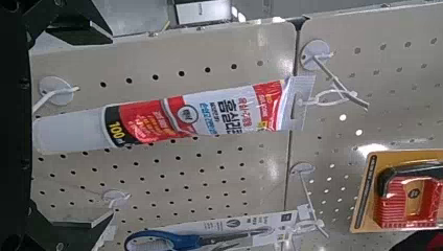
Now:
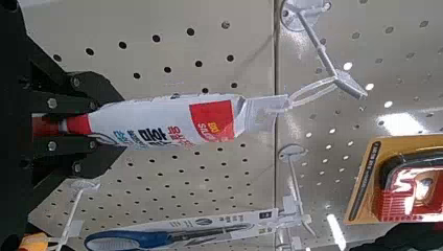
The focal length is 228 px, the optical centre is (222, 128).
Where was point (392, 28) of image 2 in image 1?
[378, 71]
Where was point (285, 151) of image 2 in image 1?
[296, 167]
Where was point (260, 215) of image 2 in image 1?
[282, 218]
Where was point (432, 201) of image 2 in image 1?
[421, 209]
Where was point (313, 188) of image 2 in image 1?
[319, 206]
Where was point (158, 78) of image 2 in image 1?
hidden
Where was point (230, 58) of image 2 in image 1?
hidden
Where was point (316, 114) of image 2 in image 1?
[322, 135]
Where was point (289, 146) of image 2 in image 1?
[300, 164]
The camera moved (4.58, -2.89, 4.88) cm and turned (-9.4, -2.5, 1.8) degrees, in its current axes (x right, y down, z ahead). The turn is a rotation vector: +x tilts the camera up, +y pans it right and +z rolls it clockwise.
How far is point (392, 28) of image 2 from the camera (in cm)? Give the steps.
Same point in image 1: (378, 71)
Lens distortion: small
Corrected for the turn = (378, 71) rotated by (9.4, 2.5, -1.8) degrees = (401, 21)
Disparity in x = 401 - 392 = 9 px, too small to triangulate
Estimated depth ~ 19.6 cm
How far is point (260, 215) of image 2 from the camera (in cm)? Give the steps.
Same point in image 1: (282, 218)
Lens distortion: small
Corrected for the turn = (282, 218) rotated by (9.4, 2.5, -1.8) degrees = (292, 176)
Disparity in y = 176 - 215 = -39 px
Pixels from centre = 176 - 128 = 48 px
Depth = (focal length * move down - pixels from centre * move ahead) / disparity = (228 * (-2.89) - 48 * 4.88) / (-39) = (-658.92 - 234.24) / (-39) = -893.16 / (-39) = 22.9 cm
